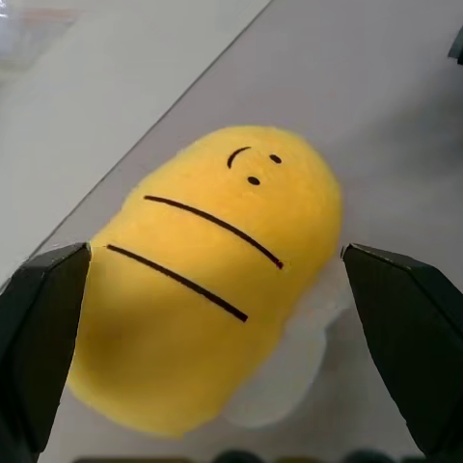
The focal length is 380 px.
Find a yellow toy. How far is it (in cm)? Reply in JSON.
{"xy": [209, 253], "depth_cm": 9.6}
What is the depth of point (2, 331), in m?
0.062
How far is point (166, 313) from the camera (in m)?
0.091
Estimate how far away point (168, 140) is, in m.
0.181
